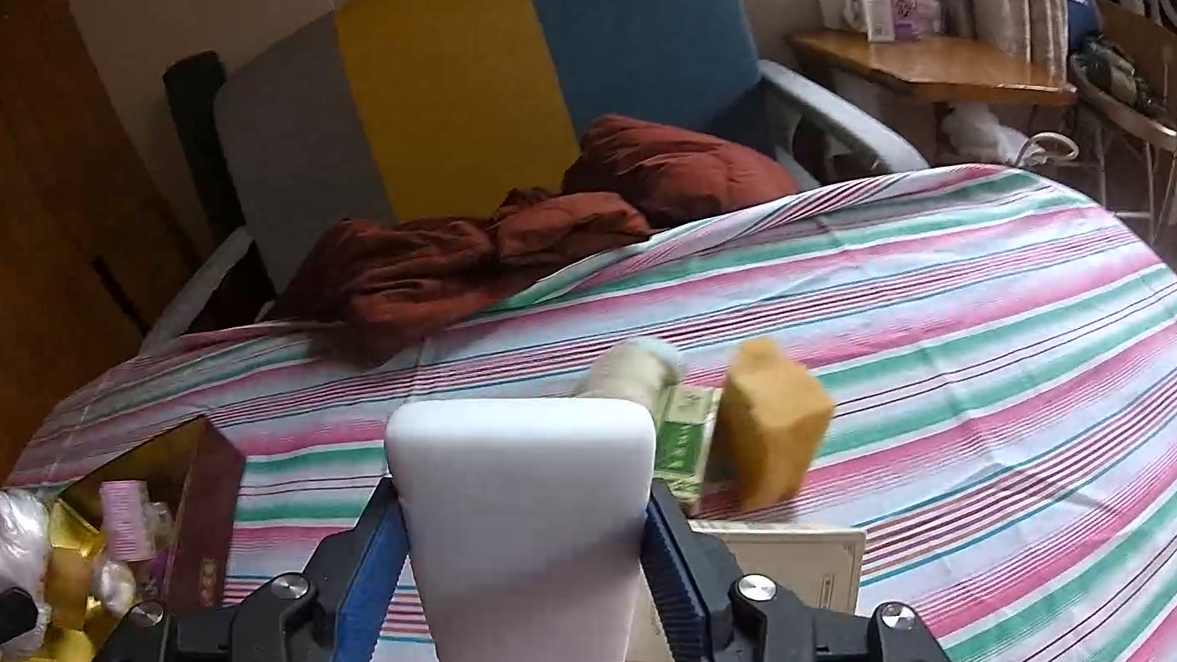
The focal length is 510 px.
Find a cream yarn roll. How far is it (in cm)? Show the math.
Pixel: (628, 375)
Opposite edges: (595, 360), (673, 387)
Apparent size = √((673 - 595)² + (387 - 360)²) = 83 px
Actual size ≈ 4.6 cm
Distance from the camera = focal length · actual size / apparent size = 510 · 4.6 / 83 = 28.3 cm
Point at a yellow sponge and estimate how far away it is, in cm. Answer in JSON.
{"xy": [773, 429], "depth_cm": 19.5}
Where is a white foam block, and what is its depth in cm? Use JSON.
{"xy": [525, 528], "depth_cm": 10.6}
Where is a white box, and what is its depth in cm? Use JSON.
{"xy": [798, 561], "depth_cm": 14.8}
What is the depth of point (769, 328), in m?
0.313
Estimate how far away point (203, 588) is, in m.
0.253
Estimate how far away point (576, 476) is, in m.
0.101
